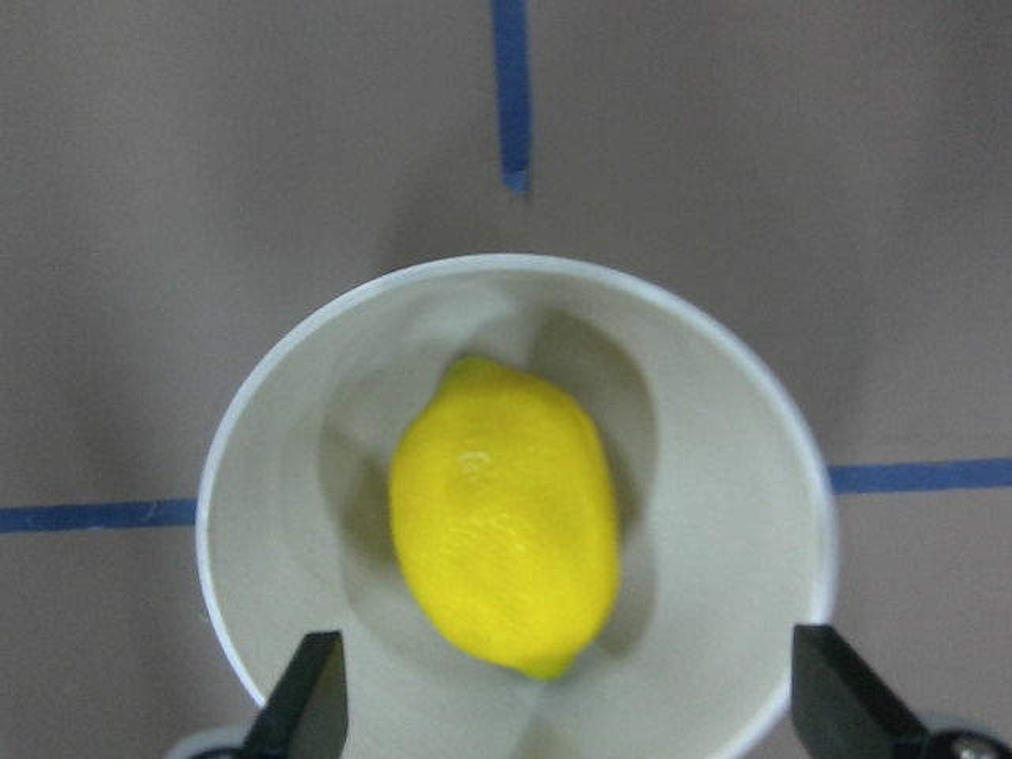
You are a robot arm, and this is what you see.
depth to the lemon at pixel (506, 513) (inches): 7.2
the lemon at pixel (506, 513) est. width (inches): 2.5
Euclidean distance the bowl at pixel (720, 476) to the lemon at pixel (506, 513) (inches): 2.7
